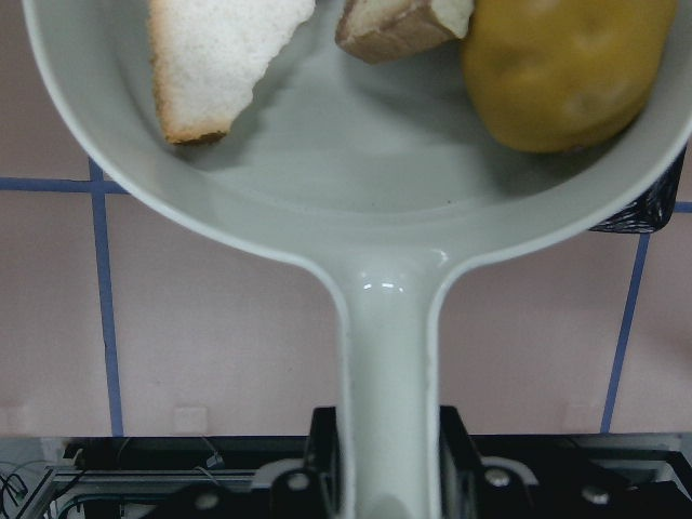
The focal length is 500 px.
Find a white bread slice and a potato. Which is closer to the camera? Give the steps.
White bread slice: pixel (217, 61), depth ≈ 17.5 cm
Potato: pixel (561, 77), depth ≈ 14.8 cm
Comparison: 14.8 < 17.5
Closer to the camera: potato
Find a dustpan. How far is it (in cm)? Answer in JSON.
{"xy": [356, 215], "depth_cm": 18.4}
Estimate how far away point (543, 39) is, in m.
0.146
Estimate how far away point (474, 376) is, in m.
0.476
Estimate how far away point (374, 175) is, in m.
0.190
